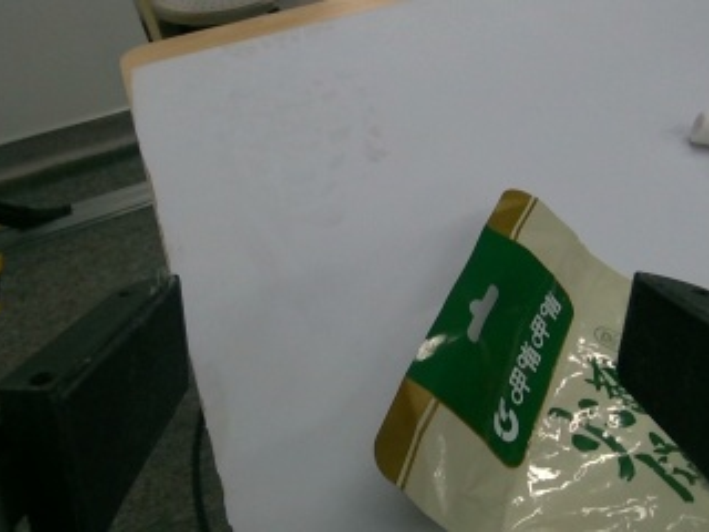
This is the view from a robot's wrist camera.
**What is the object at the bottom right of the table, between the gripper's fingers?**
A shiny snack-style packet

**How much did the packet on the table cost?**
The photo doesn't show what the packet cost, so I can't tell.

**Straight-line distance, the surface at [335, 244] to the green-and-cream pouch at [535, 389]?**
4 inches

**Need to know the nearer one: the surface at [158, 154] or the green-and-cream pouch at [535, 389].**
the green-and-cream pouch at [535, 389]

**In terms of depth, which comes first from the camera: the surface at [251, 433] or the surface at [165, 362]?**
the surface at [165, 362]

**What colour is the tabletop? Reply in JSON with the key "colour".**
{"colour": "white"}

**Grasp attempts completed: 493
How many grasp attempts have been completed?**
493 grasp attempts

